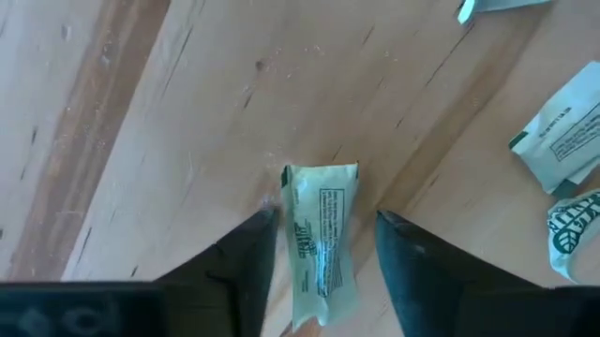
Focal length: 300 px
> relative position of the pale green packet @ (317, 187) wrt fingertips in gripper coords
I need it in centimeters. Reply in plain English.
0.6 cm to the left, 2.1 cm up and 1.6 cm back in the hand's frame.
